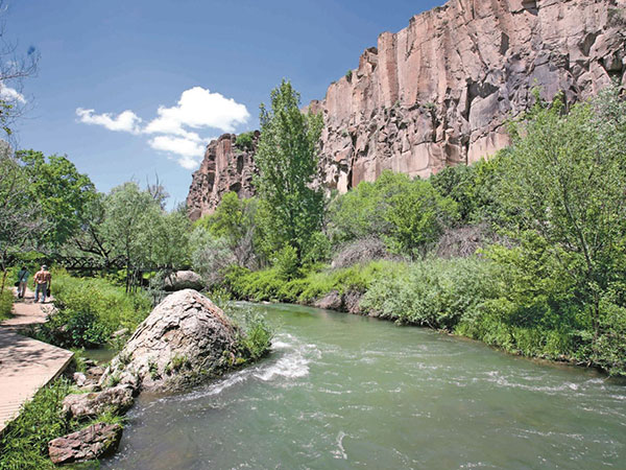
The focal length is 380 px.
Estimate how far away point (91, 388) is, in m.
6.230
